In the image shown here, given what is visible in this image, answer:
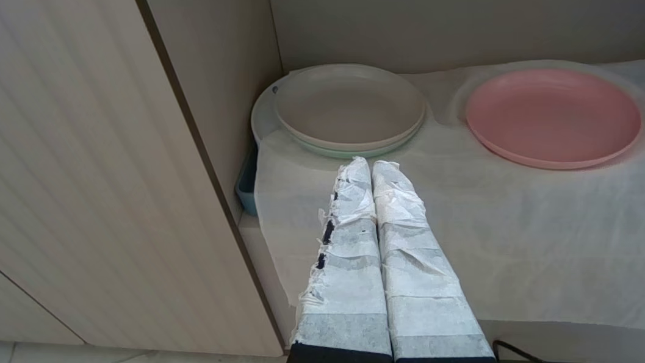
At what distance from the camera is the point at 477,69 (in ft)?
1.926

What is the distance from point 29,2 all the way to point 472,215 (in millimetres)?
426

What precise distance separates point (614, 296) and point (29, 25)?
0.638m

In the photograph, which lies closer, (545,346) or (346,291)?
(346,291)

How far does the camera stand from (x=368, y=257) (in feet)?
0.308

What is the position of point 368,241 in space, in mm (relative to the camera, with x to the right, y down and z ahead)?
(12, 15, 99)

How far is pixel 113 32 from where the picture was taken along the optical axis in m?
0.296

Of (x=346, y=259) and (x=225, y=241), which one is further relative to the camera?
(x=225, y=241)

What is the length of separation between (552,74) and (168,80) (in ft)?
1.576

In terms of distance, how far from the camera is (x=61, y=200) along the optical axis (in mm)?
448

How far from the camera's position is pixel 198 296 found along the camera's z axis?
579mm

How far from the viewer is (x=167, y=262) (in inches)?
20.34

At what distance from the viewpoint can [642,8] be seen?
561mm

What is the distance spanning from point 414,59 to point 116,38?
48.1 centimetres

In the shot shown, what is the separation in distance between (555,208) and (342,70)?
337mm

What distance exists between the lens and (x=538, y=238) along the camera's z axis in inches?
16.81

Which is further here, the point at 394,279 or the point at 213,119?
the point at 213,119

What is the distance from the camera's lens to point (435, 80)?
593 mm

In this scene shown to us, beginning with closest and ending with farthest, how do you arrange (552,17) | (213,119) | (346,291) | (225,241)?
(346,291)
(213,119)
(225,241)
(552,17)

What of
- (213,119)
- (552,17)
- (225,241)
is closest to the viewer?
(213,119)

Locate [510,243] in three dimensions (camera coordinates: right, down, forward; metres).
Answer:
(0.212, 0.070, 0.434)

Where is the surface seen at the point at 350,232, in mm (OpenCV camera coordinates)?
(7, 13, 102)

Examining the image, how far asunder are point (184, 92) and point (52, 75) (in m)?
0.102
